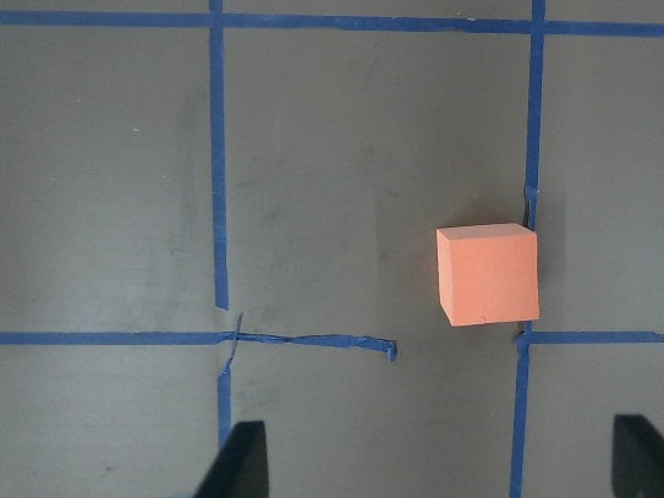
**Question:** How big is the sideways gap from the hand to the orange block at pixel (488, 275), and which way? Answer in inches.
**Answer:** Roughly 2.0 inches to the right.

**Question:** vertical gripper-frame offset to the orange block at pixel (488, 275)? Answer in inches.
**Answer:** Estimate: 0.1 inches up.

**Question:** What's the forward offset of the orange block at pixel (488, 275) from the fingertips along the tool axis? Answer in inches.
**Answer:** 8.8 inches or so.

